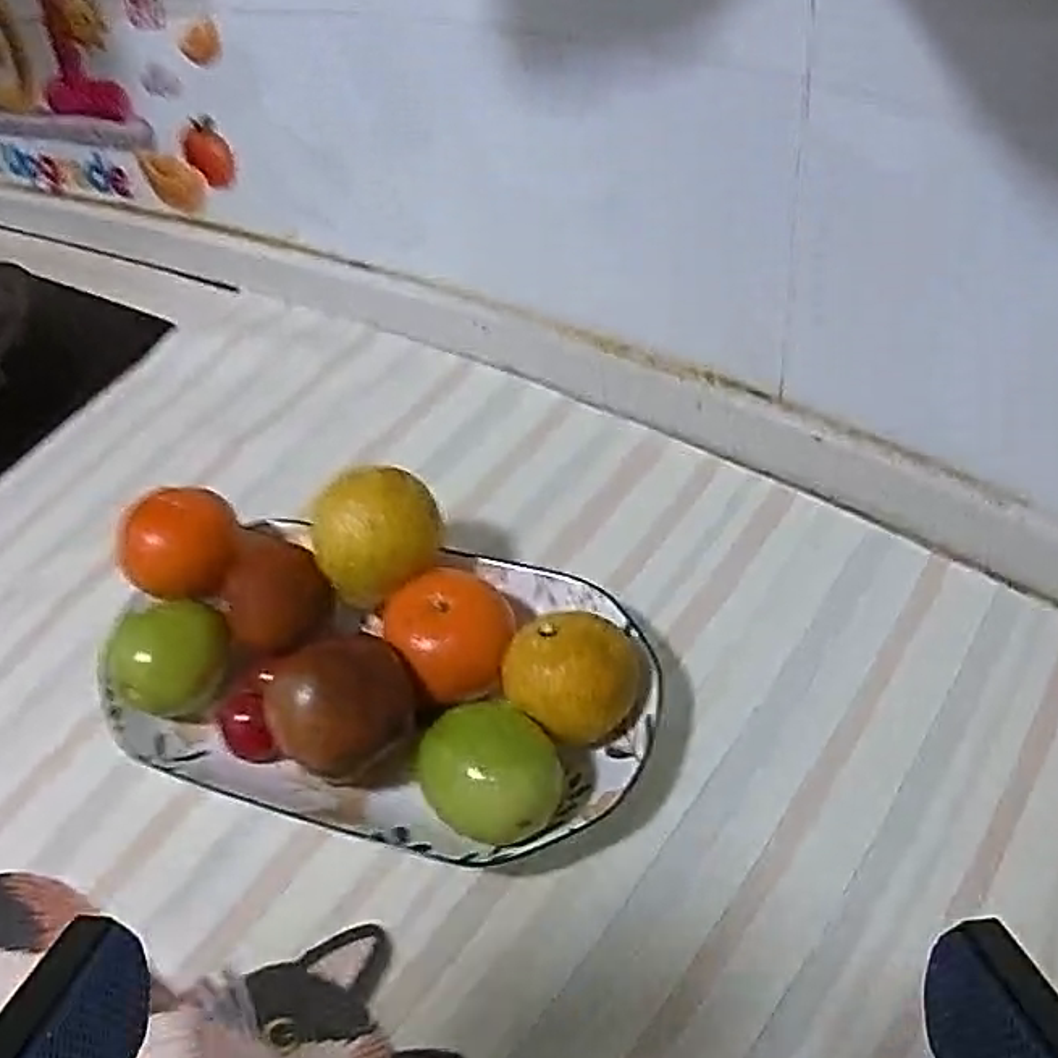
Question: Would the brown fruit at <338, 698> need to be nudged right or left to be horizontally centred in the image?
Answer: Right.

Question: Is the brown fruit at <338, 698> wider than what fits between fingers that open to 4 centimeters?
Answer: Yes.

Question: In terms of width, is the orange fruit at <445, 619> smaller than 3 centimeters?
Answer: No.

